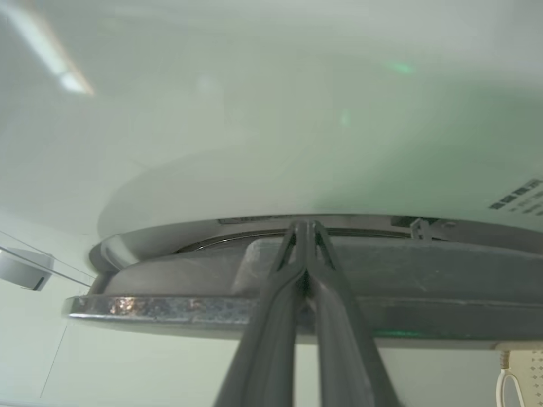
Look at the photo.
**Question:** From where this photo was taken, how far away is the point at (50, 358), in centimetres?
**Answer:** approx. 52.7 cm

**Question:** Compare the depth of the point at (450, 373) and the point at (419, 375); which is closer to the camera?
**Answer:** the point at (450, 373)

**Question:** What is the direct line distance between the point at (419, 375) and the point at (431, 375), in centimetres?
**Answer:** approx. 4.2 cm

